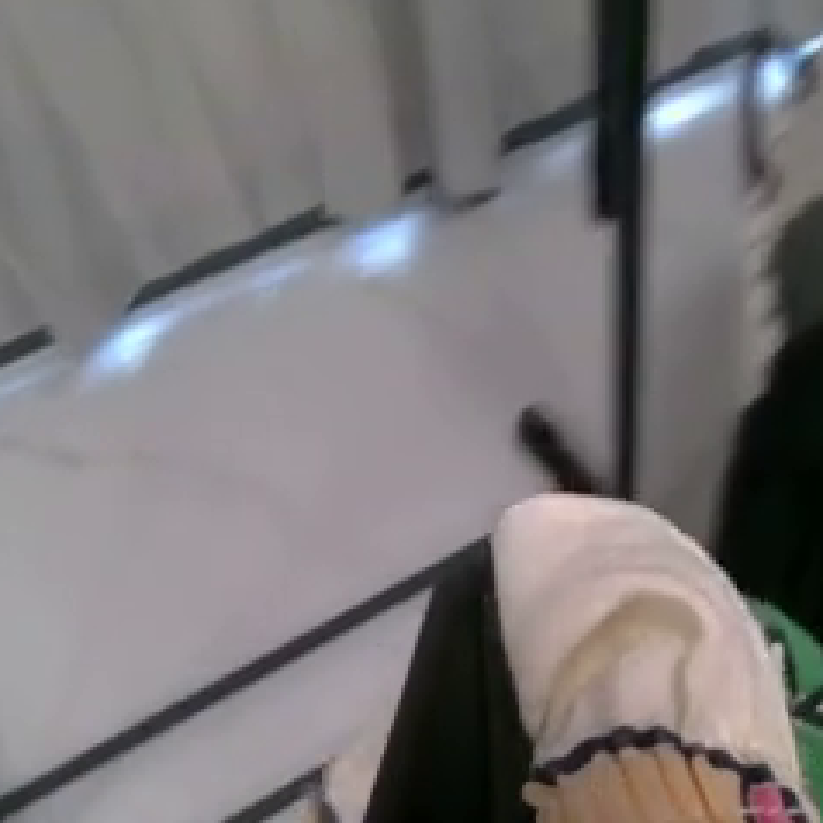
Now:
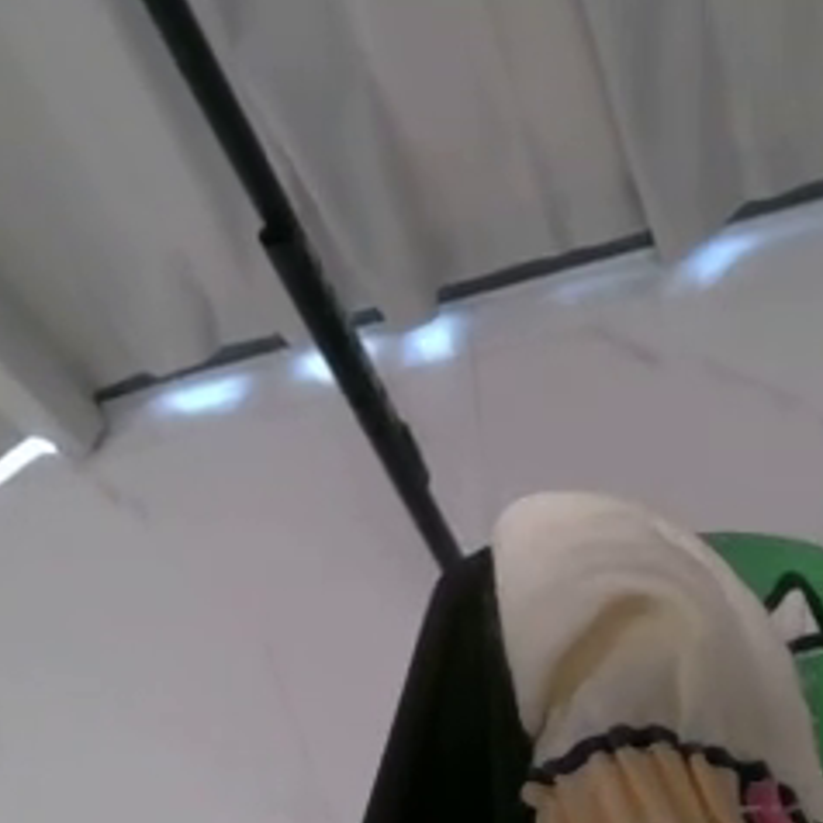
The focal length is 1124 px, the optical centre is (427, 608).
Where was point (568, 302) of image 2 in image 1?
out of view
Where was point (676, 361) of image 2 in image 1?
[103, 458]
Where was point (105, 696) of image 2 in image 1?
out of view
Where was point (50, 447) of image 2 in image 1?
out of view
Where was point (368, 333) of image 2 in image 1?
out of view
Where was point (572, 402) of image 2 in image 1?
out of view
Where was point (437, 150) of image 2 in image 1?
out of view
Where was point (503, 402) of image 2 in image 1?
out of view
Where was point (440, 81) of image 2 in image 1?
out of view
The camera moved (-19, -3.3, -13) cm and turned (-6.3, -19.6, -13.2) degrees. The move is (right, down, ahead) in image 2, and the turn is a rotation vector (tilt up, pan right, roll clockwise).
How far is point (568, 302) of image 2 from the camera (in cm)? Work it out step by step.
In image 1: out of view, so can't triangulate
Estimated depth ≈ 160.8 cm
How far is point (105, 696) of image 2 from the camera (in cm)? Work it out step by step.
In image 1: out of view, so can't triangulate
Estimated depth ≈ 149.8 cm
